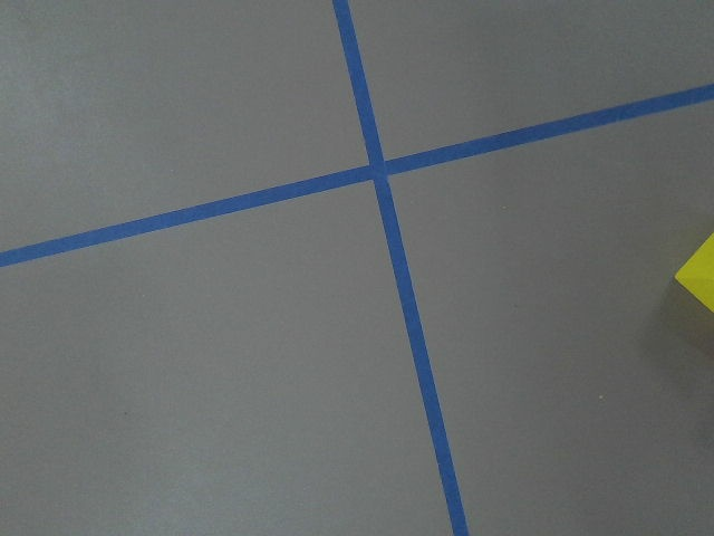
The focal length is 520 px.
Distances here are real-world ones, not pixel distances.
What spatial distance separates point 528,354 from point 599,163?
0.434 feet

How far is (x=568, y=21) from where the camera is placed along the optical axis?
13.16 inches

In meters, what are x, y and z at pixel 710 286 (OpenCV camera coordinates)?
(0.207, 0.010, 0.303)

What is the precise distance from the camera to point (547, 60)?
0.335 m

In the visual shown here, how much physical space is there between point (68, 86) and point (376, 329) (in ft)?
0.871

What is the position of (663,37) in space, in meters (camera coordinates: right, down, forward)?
(0.197, -0.150, 0.332)

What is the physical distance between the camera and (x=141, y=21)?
0.347 meters

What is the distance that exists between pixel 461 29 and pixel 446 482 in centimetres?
29.9

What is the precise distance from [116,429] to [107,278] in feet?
0.340

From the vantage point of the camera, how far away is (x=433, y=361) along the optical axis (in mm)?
343

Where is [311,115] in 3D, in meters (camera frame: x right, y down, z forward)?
(-0.030, -0.102, 0.343)

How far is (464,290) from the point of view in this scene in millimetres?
341

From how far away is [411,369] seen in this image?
344 mm

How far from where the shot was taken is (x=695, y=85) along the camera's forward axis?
0.331m

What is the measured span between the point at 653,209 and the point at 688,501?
19.3 cm

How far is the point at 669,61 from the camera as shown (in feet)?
1.088

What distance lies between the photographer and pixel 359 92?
0.341 meters

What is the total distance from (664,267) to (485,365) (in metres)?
0.131
